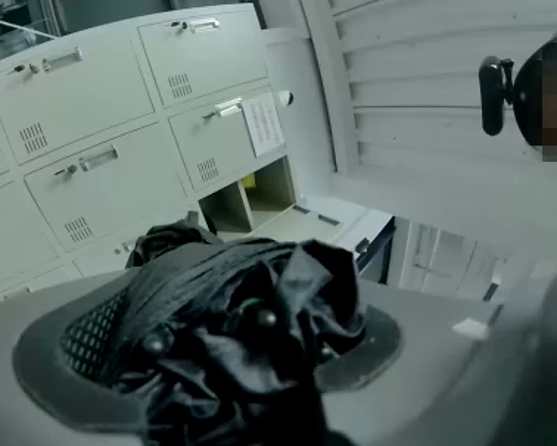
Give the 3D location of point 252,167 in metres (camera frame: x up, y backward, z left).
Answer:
(0.200, -0.789, 0.088)

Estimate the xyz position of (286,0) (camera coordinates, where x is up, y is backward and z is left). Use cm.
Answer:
(144.3, -106.0, -17.1)

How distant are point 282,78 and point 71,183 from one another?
1.309 m

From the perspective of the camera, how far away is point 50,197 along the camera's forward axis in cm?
38.4

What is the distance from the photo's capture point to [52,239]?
1.382 ft

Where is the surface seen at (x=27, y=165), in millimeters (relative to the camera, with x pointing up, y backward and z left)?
(105, -312, 610)

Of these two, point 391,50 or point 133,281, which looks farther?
point 391,50

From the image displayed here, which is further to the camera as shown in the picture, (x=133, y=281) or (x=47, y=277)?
(x=47, y=277)

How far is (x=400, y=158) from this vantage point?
1.621 m

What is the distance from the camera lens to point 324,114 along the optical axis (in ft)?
5.268

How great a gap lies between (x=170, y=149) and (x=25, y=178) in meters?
0.418

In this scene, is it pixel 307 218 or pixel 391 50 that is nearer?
pixel 307 218

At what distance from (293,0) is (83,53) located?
1466 mm

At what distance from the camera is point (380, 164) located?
1769 millimetres

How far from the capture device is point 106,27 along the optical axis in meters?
0.305

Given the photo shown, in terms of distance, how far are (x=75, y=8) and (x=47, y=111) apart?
3.653 ft

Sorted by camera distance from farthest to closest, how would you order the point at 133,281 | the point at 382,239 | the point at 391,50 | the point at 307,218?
the point at 382,239, the point at 391,50, the point at 307,218, the point at 133,281

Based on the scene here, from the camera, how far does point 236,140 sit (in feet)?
2.312

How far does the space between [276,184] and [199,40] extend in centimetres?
68.9

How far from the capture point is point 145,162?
20.79 inches

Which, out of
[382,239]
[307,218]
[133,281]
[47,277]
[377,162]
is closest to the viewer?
[133,281]

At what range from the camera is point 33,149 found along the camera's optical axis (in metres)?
0.308

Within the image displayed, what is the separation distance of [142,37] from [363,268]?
3.957m
